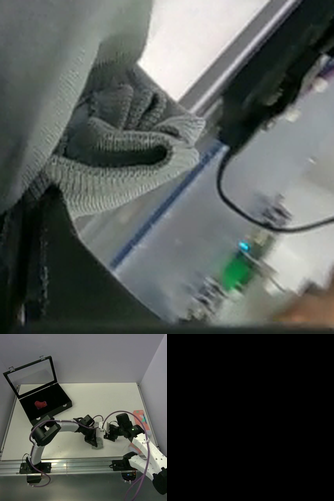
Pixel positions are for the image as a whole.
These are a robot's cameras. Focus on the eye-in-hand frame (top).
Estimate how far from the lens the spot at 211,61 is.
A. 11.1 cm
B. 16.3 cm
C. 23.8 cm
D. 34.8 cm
C

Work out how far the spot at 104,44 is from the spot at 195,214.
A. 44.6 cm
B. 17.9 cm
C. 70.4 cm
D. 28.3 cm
D

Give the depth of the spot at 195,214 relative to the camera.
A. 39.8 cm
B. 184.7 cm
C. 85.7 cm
A

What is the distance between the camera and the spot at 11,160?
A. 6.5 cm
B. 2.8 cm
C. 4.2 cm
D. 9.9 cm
D

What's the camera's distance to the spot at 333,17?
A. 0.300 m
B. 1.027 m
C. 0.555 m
A

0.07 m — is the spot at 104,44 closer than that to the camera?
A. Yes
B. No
B

